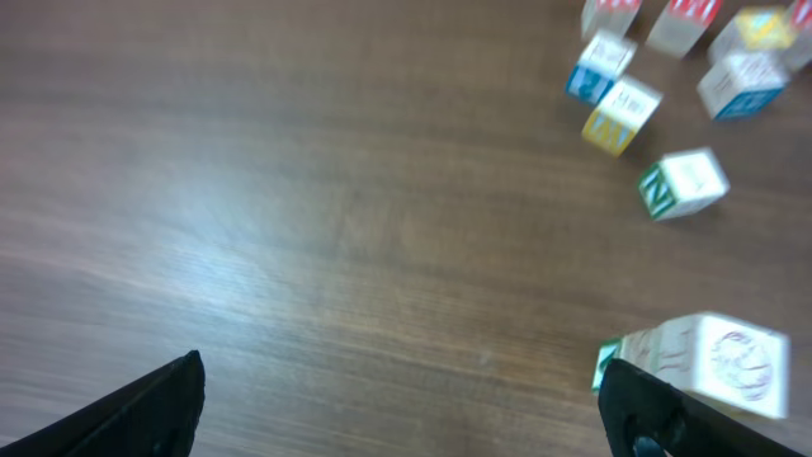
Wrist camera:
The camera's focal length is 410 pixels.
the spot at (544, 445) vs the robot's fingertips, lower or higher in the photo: lower
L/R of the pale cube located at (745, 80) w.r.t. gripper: right
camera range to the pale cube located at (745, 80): 10.7 in
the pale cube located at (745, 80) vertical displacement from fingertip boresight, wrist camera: up 1.9 in
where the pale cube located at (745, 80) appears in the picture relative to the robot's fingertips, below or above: above
